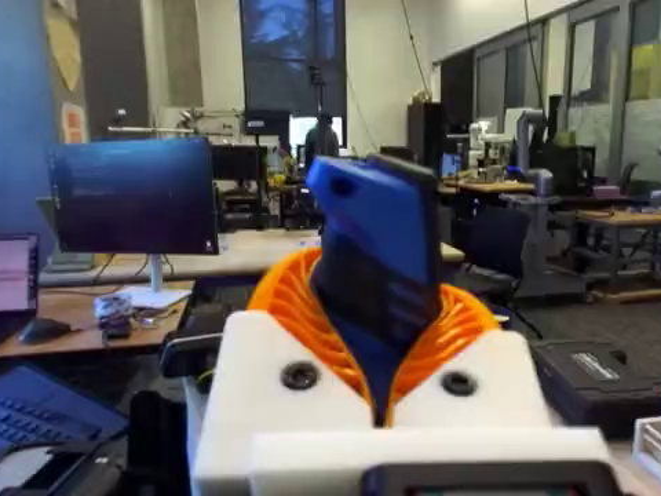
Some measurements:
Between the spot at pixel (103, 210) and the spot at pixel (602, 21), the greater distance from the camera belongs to the spot at pixel (602, 21).
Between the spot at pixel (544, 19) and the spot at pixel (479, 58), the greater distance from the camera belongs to the spot at pixel (479, 58).
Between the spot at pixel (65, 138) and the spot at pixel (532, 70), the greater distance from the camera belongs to the spot at pixel (532, 70).
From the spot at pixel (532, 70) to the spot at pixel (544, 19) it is 1.9 feet.
